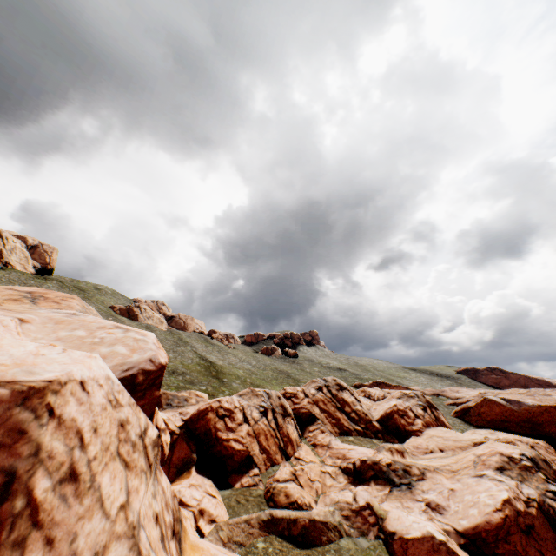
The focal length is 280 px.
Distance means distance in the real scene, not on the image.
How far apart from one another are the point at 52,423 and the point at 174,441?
25.3m

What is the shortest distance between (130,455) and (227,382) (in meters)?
50.6

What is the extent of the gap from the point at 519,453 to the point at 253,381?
44.4 metres

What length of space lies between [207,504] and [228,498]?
2.87 meters

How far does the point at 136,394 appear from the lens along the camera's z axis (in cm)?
1284

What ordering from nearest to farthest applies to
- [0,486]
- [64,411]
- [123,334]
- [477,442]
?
[0,486]
[64,411]
[123,334]
[477,442]

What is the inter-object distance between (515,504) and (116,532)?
27960 millimetres

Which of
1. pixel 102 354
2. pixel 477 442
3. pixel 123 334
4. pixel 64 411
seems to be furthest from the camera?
pixel 477 442

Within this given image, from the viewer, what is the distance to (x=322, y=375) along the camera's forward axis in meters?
76.7

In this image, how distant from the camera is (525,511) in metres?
20.8

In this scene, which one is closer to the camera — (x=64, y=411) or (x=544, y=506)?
(x=64, y=411)

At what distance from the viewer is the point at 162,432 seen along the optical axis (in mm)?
15773

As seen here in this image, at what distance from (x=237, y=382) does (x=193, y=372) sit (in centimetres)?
951

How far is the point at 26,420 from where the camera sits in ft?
19.5

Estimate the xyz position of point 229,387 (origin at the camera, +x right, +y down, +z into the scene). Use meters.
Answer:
(-9.27, 21.14, 53.47)

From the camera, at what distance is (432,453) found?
1438 inches

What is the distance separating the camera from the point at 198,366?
61906 mm

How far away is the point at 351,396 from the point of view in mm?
47625

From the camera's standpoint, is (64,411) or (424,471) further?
(424,471)

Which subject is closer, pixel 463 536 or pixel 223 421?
pixel 463 536

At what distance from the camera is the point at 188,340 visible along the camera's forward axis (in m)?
79.8

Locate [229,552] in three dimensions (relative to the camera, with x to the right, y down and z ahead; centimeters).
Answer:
(-233, 1329, 1344)

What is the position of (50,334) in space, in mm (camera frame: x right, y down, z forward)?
(-10987, 2752, 13445)
